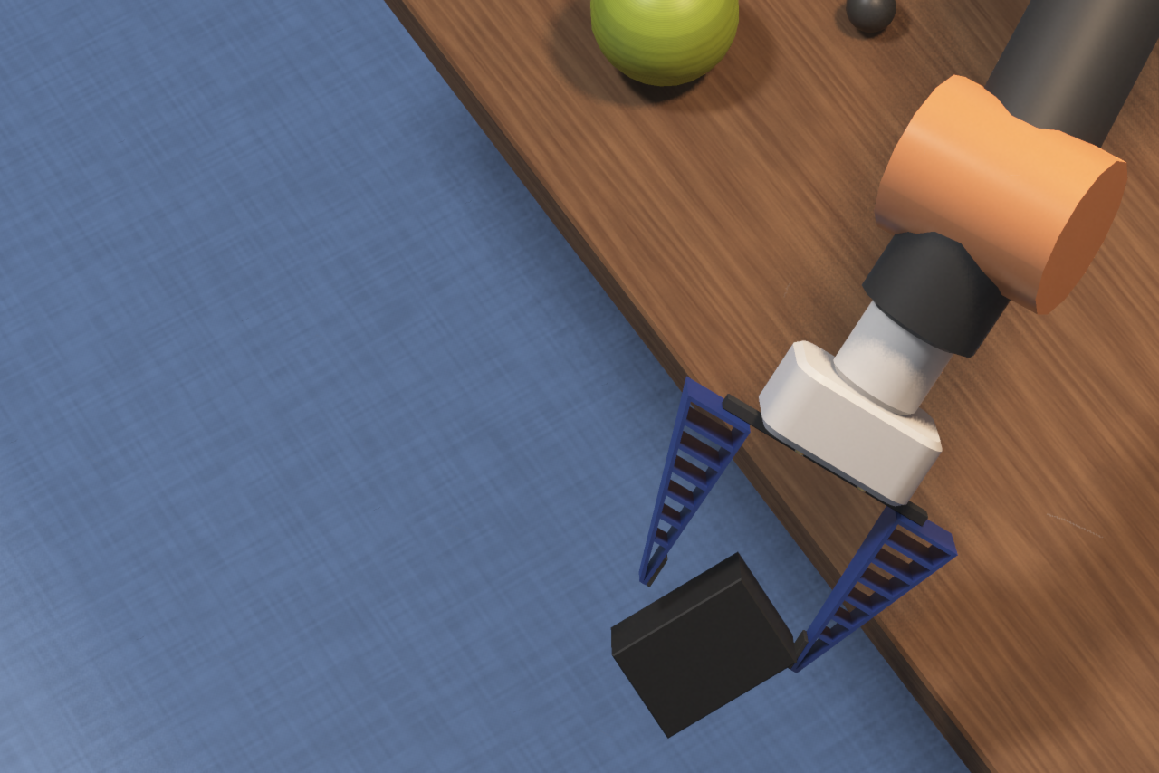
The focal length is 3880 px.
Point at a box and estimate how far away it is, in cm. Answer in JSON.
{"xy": [703, 644], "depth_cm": 182.0}
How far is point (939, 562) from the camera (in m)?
1.816
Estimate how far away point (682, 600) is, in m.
1.832
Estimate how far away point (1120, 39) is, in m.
1.776
